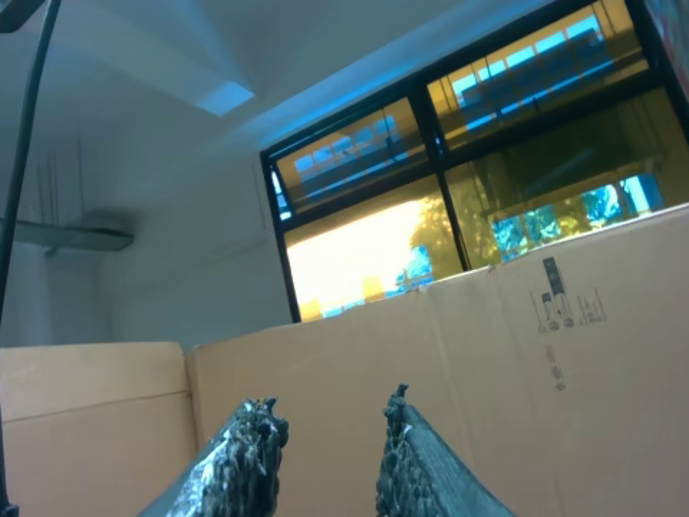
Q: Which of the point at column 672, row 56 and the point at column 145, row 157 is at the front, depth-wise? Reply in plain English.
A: Weighing the point at column 672, row 56 against the point at column 145, row 157 for camera distance, the nearer is the point at column 672, row 56.
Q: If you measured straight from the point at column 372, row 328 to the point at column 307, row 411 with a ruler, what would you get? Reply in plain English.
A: The straight-line distance between the point at column 372, row 328 and the point at column 307, row 411 is 0.25 m.
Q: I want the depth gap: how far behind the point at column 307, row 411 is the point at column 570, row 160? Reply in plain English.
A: The extra depth of the point at column 570, row 160 over the point at column 307, row 411 is 1.69 m.
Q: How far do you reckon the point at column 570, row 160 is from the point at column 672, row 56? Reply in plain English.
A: The vector from the point at column 570, row 160 to the point at column 672, row 56 has a length of 0.69 m.
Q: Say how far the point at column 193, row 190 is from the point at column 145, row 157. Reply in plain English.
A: The point at column 193, row 190 and the point at column 145, row 157 are 0.44 m apart.
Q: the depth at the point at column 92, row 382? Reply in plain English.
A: The camera depth at the point at column 92, row 382 is 1.10 m.
